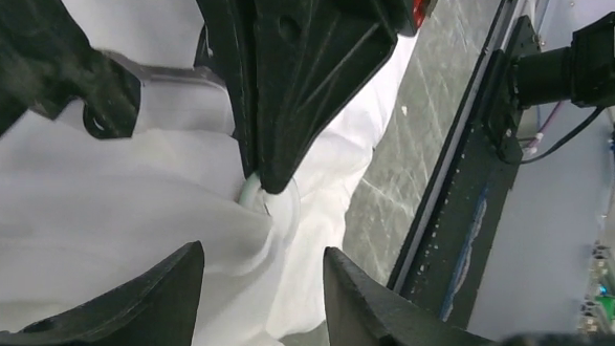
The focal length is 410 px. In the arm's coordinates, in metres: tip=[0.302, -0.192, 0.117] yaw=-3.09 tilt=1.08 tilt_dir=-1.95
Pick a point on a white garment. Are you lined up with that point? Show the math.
White garment: pixel (60, 214)
Spot straight below the gripper: (212, 250)
Gap right in the picture ≈ -0.050 m
Gap up in the picture ≈ 0.016 m
Picture right, in the arm's axes = (cos(yaw), sin(yaw)) = (cos(-3.09), sin(-3.09)) = (-0.999, -0.052)
Picture up, in the arm's axes = (-sin(yaw), cos(yaw)) = (0.052, -0.999)
Move = gap right · picture right + gap up · picture up = -0.050 · (-0.999, -0.052) + 0.016 · (0.052, -0.999) = (0.051, -0.013) m
New position = tip + move = (0.302, -0.192) + (0.051, -0.013) = (0.353, -0.205) m
Length of the move = √(0.051² + (-0.013)²) = 0.053 m
Lined up (within 0.02 m)? 0.053 ≥ 0.02, so no
